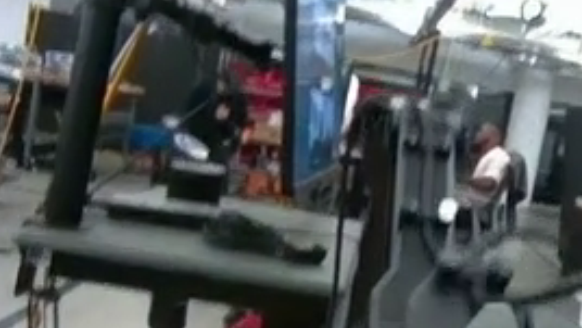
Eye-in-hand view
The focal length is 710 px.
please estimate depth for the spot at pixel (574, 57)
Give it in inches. 191.2 inches
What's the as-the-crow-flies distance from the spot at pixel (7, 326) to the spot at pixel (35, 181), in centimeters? 282.6 centimeters
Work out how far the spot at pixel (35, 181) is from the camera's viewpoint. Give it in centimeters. 605.7 centimeters
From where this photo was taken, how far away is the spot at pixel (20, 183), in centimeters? 596.0 centimeters
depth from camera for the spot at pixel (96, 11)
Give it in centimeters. 108.3 centimeters
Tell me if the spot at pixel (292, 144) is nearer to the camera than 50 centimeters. no
